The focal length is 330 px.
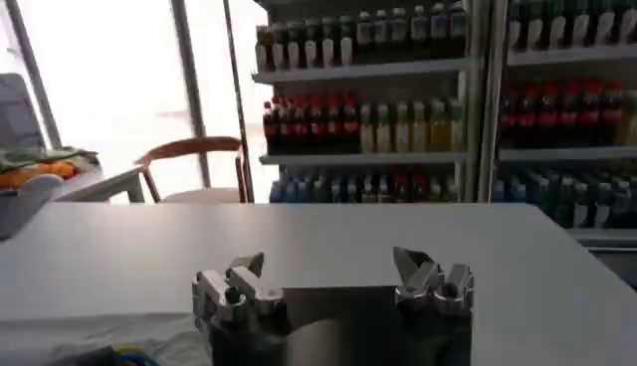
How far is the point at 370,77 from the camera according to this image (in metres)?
1.613

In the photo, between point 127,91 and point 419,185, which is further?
point 127,91

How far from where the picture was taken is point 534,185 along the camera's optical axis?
4.355 feet

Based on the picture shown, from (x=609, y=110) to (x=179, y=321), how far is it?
153.1 cm

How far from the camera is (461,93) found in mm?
1558

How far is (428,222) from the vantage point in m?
0.607

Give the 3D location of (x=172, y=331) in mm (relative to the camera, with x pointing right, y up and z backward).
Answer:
(-172, -163, -376)

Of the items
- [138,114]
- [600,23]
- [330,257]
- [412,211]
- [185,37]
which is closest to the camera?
[330,257]

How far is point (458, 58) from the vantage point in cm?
127.5

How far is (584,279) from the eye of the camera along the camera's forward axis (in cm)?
42.1

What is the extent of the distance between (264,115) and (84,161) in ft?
2.342

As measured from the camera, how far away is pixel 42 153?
116.3 centimetres

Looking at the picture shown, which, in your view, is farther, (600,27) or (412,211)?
(600,27)

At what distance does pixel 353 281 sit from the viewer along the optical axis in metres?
0.449

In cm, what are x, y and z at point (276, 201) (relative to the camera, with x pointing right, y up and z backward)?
(-21.6, -5.5, -154.9)

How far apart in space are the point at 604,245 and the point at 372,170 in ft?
3.178

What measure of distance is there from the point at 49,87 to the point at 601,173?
332.7cm

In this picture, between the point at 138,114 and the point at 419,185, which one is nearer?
the point at 419,185

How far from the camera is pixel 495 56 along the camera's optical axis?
1.124 metres

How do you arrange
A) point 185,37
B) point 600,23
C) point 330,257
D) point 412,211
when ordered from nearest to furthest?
1. point 330,257
2. point 412,211
3. point 600,23
4. point 185,37

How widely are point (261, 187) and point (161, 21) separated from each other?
1.193 metres

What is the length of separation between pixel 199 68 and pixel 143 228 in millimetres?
1676

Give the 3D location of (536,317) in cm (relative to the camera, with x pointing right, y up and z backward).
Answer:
(23.9, -14.3, -36.3)
